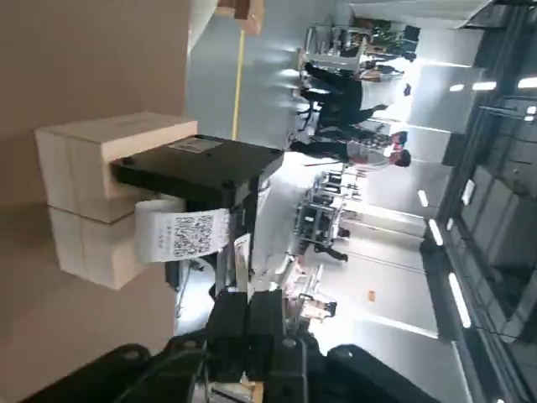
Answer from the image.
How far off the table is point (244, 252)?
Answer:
Roughly 0.242 m.
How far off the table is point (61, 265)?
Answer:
Roughly 0.000 m.
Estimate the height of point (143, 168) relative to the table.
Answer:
Roughly 0.138 m.
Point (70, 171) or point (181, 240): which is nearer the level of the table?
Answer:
Point (70, 171).
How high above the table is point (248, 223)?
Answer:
Roughly 0.244 m.
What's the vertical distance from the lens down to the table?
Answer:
Roughly 0.377 m.
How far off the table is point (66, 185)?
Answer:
Roughly 0.036 m.
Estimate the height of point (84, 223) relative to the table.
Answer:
Roughly 0.058 m.
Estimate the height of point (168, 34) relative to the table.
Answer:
Roughly 0.000 m.
